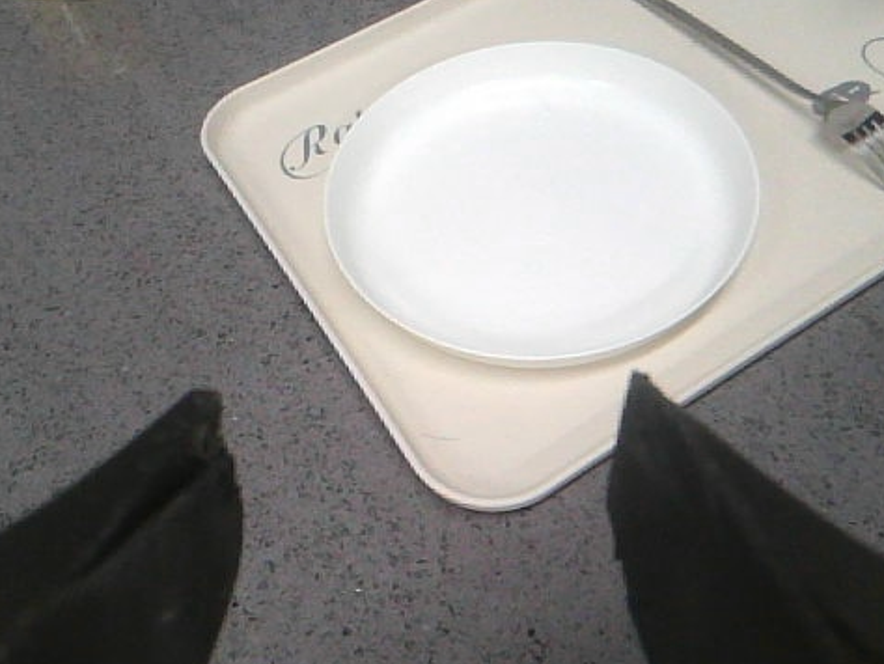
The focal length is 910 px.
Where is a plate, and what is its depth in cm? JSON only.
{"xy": [539, 204], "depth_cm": 40.5}
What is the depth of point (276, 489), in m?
0.337
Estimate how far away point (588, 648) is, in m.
0.290
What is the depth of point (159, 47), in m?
0.522
